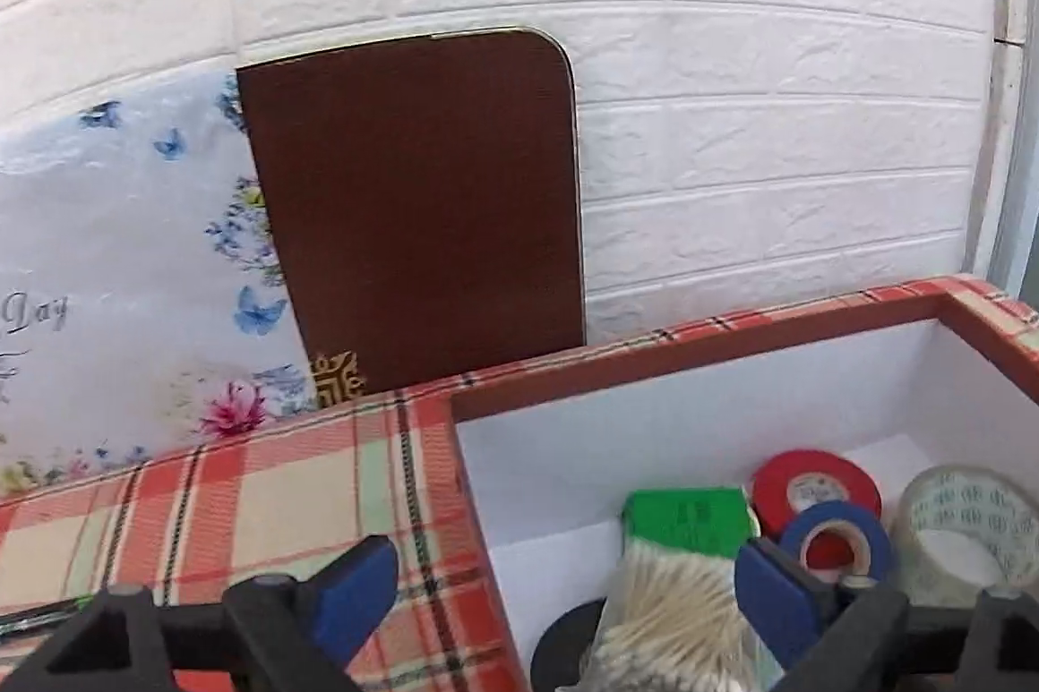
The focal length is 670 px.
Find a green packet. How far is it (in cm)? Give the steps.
Pixel: (684, 519)
Edges: (622, 523), (754, 523)
Span in the image = 754 − 622 = 132 px
Actual span ≈ 6.2 cm
Distance = focal length × actual span / span in the image = 670 × 6.2 / 132 = 31.5 cm
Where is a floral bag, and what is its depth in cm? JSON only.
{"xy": [71, 316], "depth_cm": 33.4}
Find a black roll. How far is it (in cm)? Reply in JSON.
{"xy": [568, 648], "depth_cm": 25.5}
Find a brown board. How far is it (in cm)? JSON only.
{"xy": [420, 209], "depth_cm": 38.9}
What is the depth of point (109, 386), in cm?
36.6
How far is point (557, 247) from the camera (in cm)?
43.2
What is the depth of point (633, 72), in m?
0.408
